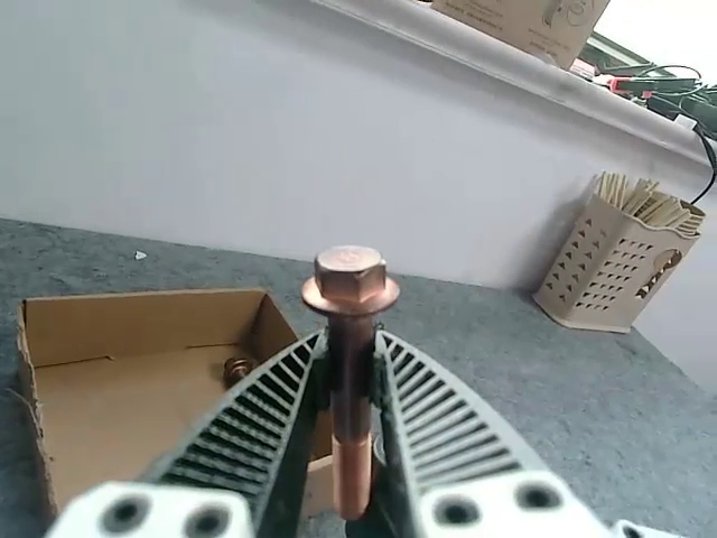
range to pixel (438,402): 10 centimeters
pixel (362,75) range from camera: 44 centimeters
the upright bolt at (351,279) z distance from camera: 10 centimeters
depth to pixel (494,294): 64 centimeters
